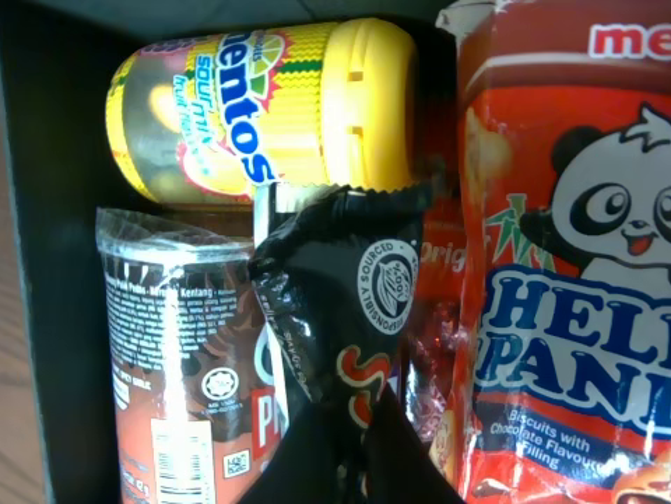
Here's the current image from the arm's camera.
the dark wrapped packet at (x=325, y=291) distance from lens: 7.7 cm
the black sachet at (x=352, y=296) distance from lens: 7.8 cm
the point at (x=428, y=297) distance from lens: 13.2 cm
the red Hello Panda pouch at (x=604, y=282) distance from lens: 8.8 cm
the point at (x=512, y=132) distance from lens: 8.9 cm
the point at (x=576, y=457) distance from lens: 9.5 cm
